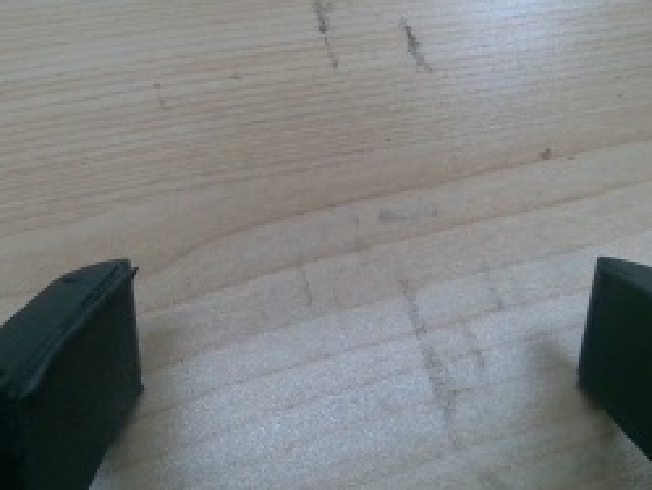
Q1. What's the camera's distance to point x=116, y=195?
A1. 4.7 in

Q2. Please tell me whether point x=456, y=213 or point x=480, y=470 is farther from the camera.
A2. point x=456, y=213

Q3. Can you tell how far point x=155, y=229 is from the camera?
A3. 4.6 in

